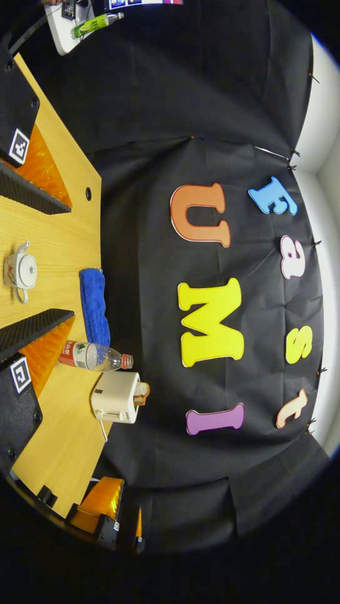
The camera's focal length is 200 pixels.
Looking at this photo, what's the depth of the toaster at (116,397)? around 0.560 metres
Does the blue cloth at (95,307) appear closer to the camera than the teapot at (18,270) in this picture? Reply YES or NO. NO
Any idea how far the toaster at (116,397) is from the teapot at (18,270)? around 0.496 metres
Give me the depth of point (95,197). around 0.662 metres
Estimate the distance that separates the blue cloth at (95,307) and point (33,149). around 0.611 metres
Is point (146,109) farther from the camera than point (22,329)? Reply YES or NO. YES
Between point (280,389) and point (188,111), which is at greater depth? point (280,389)
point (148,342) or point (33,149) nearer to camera point (33,149)
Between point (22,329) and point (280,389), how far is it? around 1.167 metres
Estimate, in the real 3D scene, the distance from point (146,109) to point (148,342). around 0.996 metres
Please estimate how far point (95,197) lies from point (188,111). around 0.632 metres
